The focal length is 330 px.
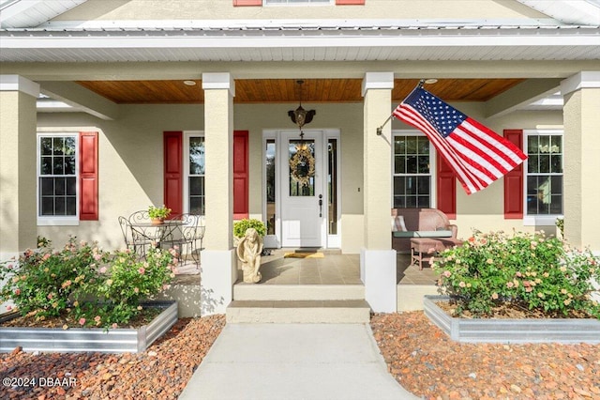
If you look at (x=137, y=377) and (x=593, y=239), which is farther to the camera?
(x=593, y=239)

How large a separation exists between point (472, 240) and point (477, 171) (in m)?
0.81

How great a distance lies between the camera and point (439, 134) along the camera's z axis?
365 centimetres

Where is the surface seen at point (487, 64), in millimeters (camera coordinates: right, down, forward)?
(2415, -1749, 4258)

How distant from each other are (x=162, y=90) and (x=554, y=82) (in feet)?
20.4

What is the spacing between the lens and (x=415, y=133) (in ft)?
22.1

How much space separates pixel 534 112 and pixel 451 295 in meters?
4.87

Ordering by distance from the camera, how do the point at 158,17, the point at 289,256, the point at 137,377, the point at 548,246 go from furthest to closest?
the point at 289,256 → the point at 158,17 → the point at 548,246 → the point at 137,377

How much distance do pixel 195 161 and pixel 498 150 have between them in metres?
5.38

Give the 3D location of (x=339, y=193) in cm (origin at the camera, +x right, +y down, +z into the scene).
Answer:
(81, -12, 671)

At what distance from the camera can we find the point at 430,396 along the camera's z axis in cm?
250

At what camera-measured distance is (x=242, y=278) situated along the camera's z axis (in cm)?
463

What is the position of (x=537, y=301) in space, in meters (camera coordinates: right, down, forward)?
(2.45, 1.05, 3.40)

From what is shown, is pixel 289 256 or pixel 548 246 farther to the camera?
pixel 289 256

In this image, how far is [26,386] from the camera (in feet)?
8.89

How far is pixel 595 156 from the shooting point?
4.20 metres

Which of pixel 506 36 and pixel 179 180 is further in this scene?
pixel 179 180

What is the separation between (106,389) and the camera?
2.64 metres

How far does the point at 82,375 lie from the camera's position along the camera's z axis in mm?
2875

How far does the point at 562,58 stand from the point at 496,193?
316cm

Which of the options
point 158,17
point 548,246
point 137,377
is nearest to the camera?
point 137,377

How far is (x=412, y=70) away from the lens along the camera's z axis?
14.1 ft

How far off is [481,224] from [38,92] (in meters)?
7.92
